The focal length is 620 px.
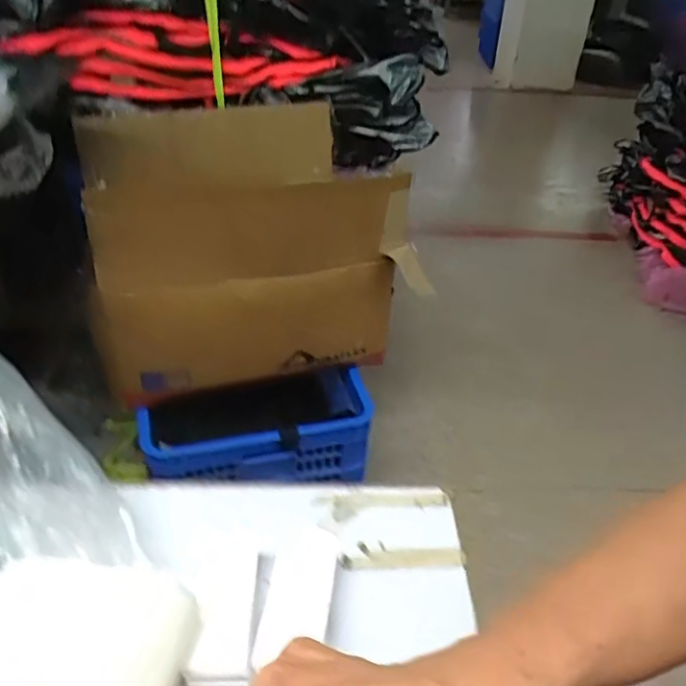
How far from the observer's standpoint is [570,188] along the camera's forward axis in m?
2.70

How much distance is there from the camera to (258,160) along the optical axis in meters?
1.27

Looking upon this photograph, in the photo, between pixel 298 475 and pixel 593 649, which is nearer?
pixel 593 649

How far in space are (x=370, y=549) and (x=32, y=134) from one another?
2.786 ft

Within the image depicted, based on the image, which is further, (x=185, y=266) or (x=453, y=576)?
(x=185, y=266)

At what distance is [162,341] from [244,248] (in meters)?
0.21

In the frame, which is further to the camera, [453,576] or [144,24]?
[144,24]

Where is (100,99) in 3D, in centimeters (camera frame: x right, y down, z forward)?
(-51.0, -51.2, 130.5)

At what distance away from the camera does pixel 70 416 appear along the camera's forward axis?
141.6 centimetres

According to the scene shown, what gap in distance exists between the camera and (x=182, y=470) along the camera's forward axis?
1.06m

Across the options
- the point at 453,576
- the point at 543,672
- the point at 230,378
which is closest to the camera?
the point at 543,672

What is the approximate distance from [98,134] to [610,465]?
1641 mm

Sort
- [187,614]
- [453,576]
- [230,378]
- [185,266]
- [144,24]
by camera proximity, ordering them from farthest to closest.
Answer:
[144,24]
[230,378]
[185,266]
[453,576]
[187,614]

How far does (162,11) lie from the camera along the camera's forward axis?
1.28 m

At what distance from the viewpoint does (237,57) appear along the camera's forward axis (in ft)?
4.37

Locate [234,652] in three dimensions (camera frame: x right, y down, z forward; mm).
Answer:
(-57, 164, 328)

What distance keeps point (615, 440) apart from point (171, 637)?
1.82 meters

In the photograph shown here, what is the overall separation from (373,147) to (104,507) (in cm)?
122.5

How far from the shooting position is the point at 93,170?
3.629 feet

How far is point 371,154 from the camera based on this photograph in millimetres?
1453

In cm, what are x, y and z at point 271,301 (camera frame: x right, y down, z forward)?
(-12.1, -7.1, 105.0)

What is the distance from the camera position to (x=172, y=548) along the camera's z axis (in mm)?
373

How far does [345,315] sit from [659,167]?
1774 millimetres
